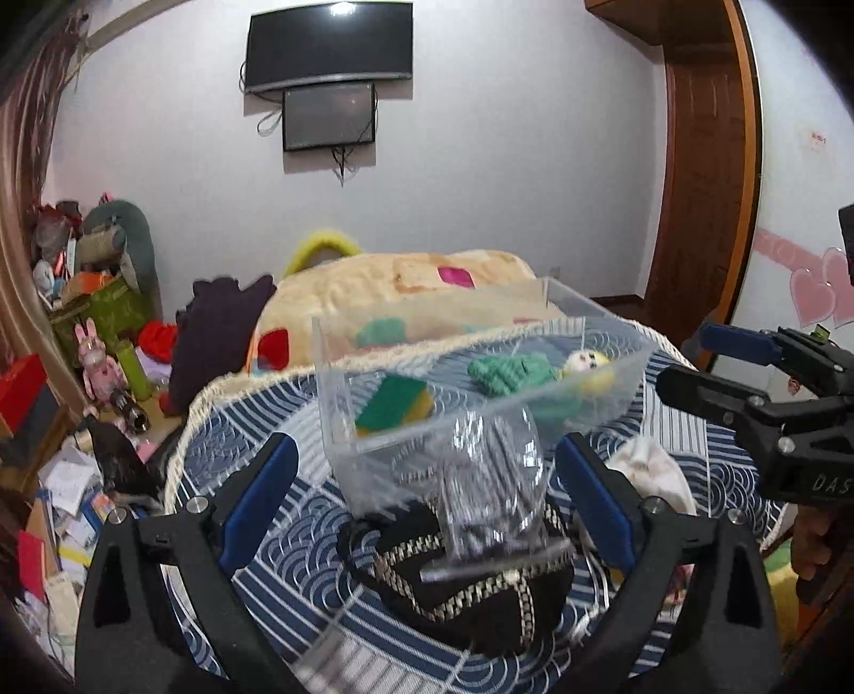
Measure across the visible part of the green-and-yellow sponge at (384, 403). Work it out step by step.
Actual size ~ 5.4 cm
Edge pixels: (361, 411), (427, 390)
Apparent size = sqrt((427 - 361)**2 + (411 - 390)**2) = 69 px
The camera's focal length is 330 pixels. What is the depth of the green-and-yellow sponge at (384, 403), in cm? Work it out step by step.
Depth = focal length * actual size / apparent size = 330 * 5.4 / 69 = 25.8 cm
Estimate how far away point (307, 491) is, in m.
0.212
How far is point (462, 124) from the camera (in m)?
1.291
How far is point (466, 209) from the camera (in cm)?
152.3
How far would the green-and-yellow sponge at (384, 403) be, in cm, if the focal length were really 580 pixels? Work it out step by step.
Depth = focal length * actual size / apparent size = 580 * 5.4 / 69 = 45.4 cm
